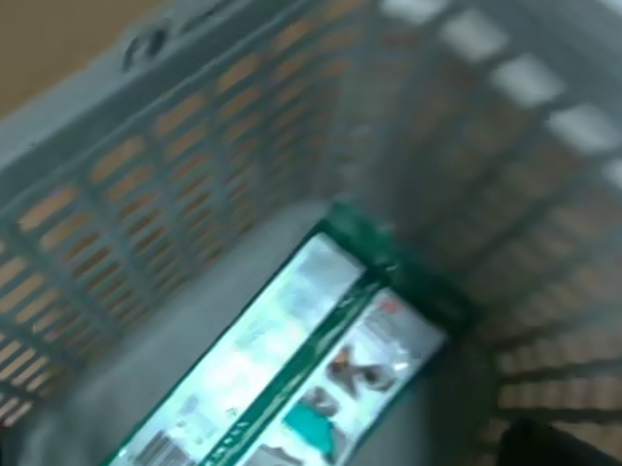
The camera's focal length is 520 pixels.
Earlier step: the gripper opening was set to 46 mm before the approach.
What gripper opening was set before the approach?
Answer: The gripper opening was set to 46 mm.
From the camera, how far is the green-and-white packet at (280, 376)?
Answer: 389 millimeters.
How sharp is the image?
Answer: Quite blurry overall
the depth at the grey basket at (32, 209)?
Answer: 205 millimeters.
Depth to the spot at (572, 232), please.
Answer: 315 millimeters.
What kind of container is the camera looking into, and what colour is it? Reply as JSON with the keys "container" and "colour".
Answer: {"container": "basket", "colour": "grey"}
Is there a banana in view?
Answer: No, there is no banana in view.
